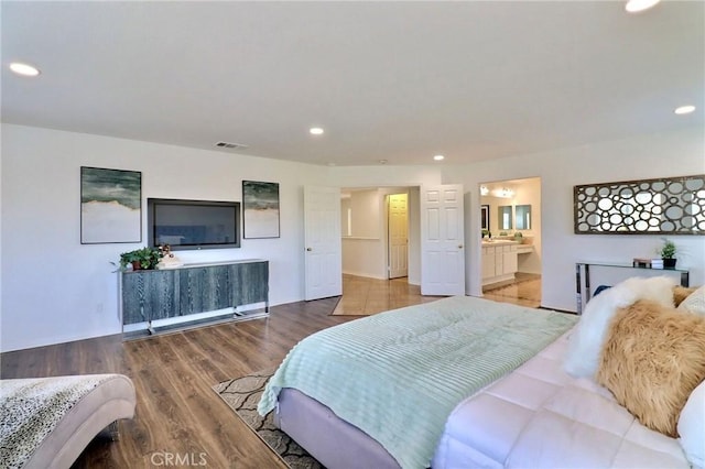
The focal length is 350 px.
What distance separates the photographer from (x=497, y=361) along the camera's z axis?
163 centimetres

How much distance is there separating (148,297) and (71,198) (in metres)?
1.40

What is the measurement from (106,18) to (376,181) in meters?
4.69

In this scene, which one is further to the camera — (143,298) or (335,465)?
(143,298)

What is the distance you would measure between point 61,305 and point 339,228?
3919 millimetres

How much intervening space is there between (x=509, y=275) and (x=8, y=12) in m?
8.28

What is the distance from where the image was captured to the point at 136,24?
1.86m

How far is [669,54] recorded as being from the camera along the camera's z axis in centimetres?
224

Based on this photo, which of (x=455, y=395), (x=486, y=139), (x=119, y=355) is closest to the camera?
(x=455, y=395)

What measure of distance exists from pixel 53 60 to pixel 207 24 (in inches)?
47.3

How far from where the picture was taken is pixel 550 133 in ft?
13.4

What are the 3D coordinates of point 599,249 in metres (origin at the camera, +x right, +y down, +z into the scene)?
(3.30, 0.20, 4.61)

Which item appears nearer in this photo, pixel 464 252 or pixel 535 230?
pixel 464 252

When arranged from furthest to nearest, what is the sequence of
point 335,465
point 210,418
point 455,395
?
point 210,418, point 335,465, point 455,395

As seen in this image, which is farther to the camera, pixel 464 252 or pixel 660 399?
pixel 464 252

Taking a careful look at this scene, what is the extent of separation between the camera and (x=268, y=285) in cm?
509

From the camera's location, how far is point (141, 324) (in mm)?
4387

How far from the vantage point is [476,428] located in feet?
3.93

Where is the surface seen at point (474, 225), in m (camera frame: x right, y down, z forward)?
(2.15, -0.17, 6.11)

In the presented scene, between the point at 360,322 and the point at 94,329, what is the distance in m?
3.59

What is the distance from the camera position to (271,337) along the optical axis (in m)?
3.96

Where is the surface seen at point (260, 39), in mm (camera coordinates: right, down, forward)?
(-535, -1137, 2012)

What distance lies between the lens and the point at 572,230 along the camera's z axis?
484 cm
